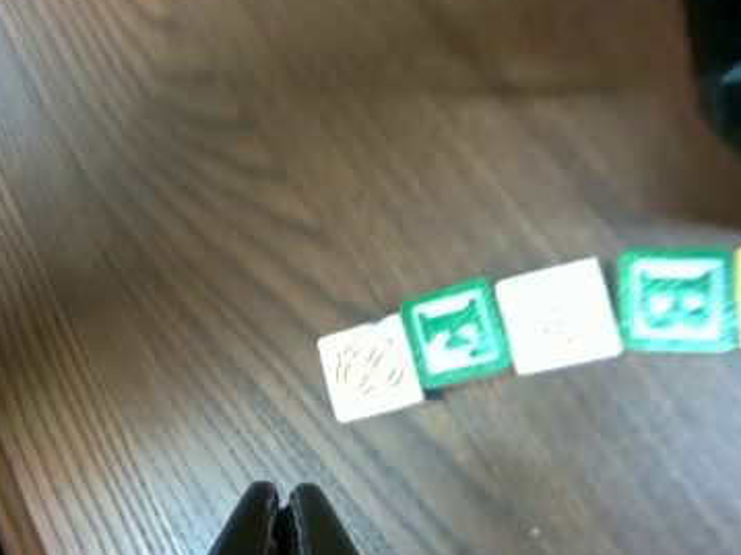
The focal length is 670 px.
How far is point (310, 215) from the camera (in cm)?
27.3
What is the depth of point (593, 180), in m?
0.233
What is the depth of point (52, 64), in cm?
34.8
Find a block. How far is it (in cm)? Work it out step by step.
Position in the image: (556, 304)
Edge pixels: (507, 331), (609, 305)
Apparent size = √((609 − 507)² + (331 − 305)²) = 105 px
Real size ≈ 3.0 cm
Distance from the camera = focal length × real size ÷ apparent size = 670 × 3.0 ÷ 105 = 19.1 cm
